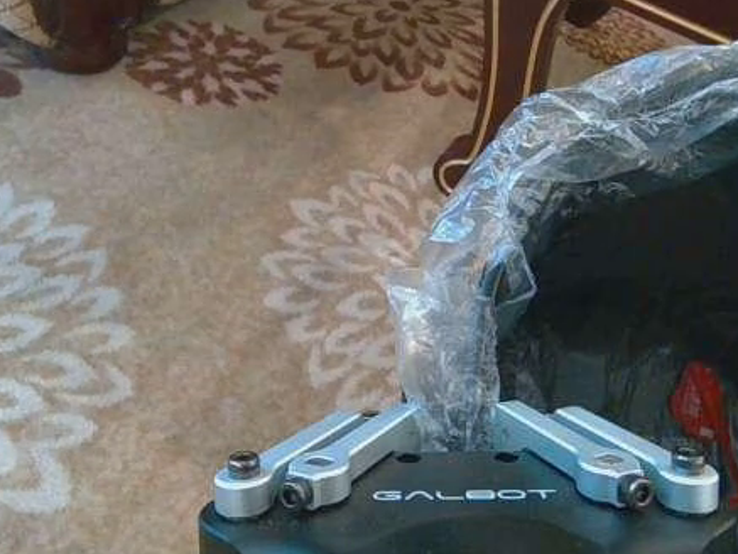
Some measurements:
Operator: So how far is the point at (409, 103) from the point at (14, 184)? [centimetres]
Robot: 53.6 cm
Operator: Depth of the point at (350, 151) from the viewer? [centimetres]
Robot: 88.3 cm
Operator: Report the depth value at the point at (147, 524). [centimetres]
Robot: 52.7 cm
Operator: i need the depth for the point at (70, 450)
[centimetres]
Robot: 55.3 cm
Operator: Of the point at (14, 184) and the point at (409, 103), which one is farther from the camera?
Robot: the point at (409, 103)
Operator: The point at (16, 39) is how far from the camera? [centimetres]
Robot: 88.8 cm
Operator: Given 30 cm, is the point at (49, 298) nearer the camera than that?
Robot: no
